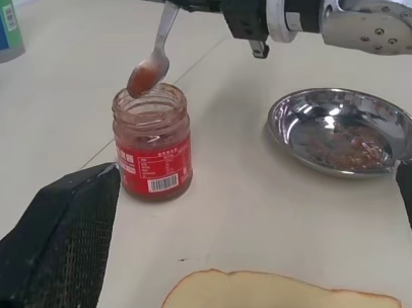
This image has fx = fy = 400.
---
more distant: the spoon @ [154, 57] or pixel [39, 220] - The spoon @ [154, 57]
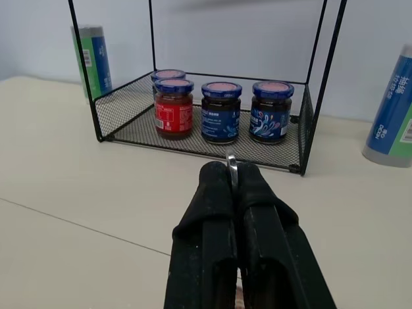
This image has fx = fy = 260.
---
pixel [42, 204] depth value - 26 cm
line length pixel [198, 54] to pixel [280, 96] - 23 cm
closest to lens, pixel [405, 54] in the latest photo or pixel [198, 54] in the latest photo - Pixel [405, 54] in the latest photo
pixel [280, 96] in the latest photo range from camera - 34 cm
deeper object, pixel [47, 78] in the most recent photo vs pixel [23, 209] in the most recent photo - Pixel [47, 78] in the most recent photo
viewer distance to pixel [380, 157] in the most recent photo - 34 cm
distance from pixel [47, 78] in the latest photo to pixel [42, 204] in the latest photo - 57 cm
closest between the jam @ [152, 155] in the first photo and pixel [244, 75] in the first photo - The jam @ [152, 155] in the first photo
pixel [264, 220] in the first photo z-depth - 30 cm
